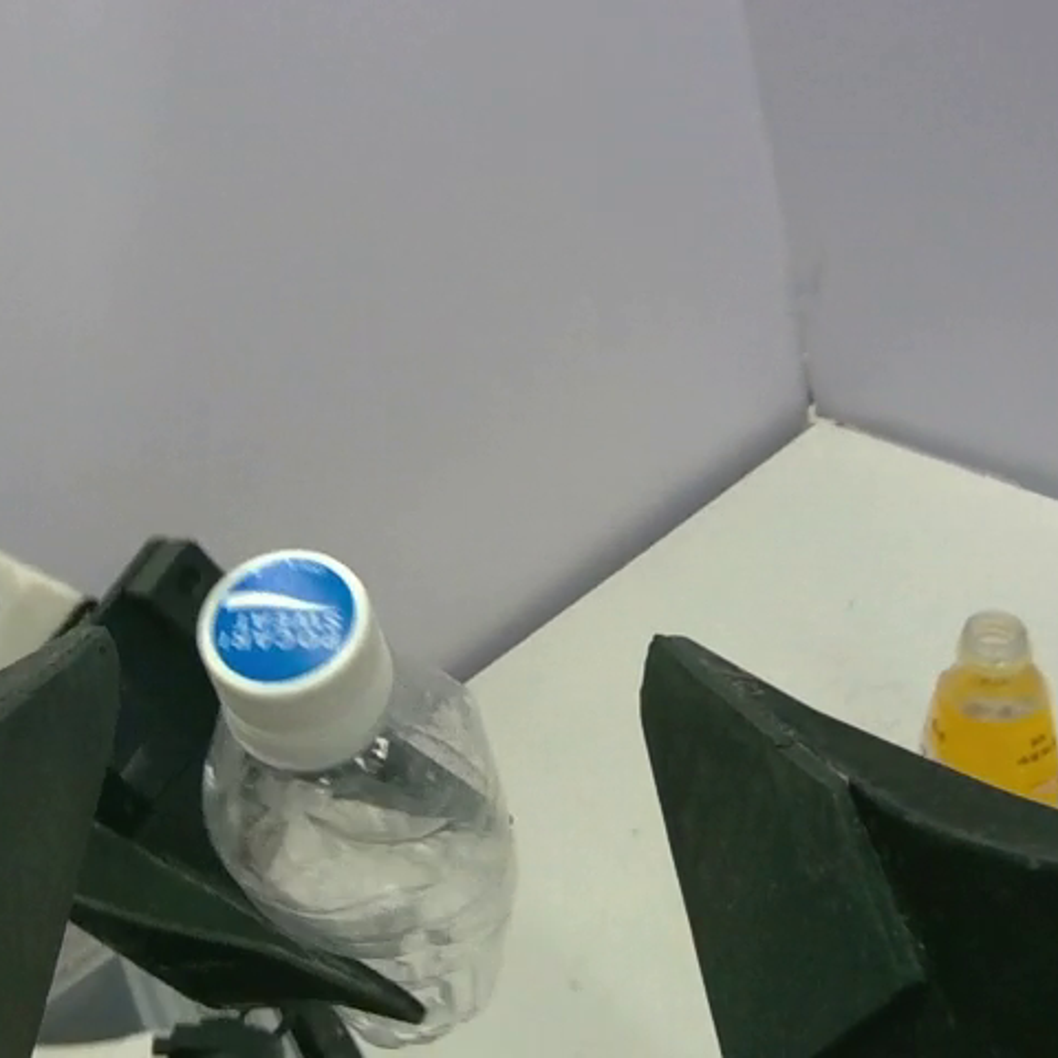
**Width of the bluish label please.**
about 2.4 centimeters

**Compare the bluish label with the yellow-orange bottle: which one is closer to the camera?**
the bluish label

